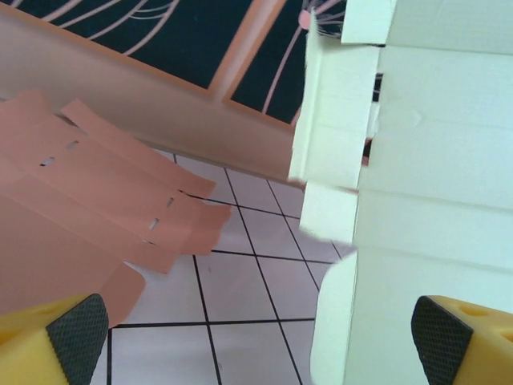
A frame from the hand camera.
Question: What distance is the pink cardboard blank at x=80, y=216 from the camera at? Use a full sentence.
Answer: Seen from the camera, the pink cardboard blank at x=80, y=216 lies at a depth of 350 mm.

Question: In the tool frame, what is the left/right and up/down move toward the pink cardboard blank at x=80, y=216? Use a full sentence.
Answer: Aligning the claw with the pink cardboard blank at x=80, y=216 in the gripper's frame takes 197 mm left and 105 mm down.

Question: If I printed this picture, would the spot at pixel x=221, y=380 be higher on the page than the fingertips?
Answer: No.

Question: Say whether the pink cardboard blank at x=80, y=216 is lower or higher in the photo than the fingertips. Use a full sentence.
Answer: The pink cardboard blank at x=80, y=216 is higher in the photo.

